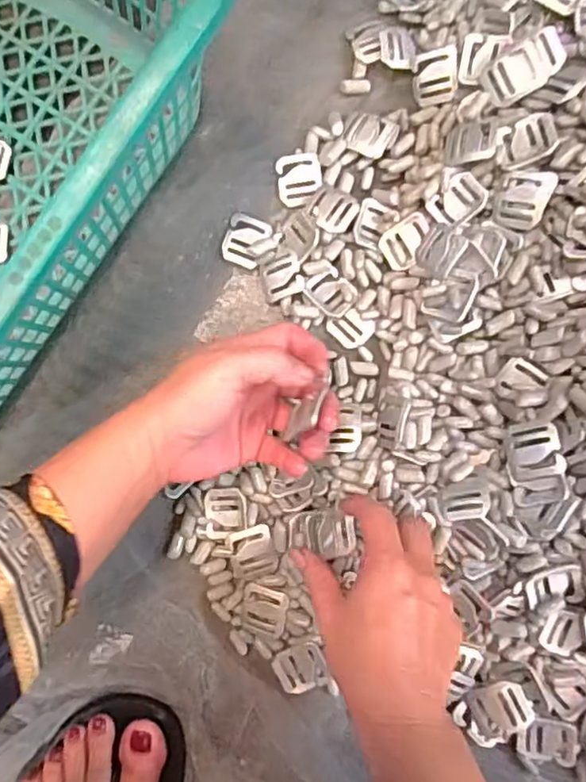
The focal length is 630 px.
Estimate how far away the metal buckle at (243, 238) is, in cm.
45.7
